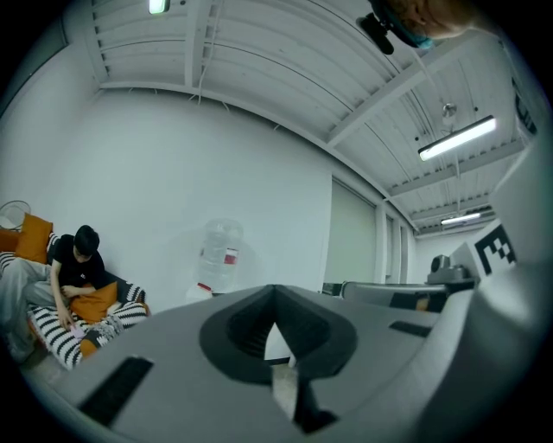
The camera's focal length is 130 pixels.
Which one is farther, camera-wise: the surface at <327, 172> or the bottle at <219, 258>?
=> surface at <327, 172>
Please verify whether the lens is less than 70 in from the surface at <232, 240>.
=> Yes
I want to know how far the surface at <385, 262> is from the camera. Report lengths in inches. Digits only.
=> 79.4
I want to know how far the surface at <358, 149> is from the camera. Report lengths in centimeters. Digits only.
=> 165.0
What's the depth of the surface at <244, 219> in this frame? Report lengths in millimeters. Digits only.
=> 1125
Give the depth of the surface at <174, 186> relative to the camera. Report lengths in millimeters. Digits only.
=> 934
